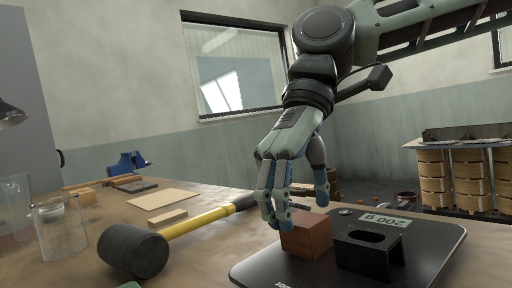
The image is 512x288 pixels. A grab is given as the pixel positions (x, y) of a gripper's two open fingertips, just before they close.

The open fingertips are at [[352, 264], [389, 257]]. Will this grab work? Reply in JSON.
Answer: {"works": false, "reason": "too_narrow"}

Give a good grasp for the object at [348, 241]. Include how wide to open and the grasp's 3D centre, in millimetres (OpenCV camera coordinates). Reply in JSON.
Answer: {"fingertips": [[329, 269], [411, 252]], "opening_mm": 78, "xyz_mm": [106, 107, 251]}

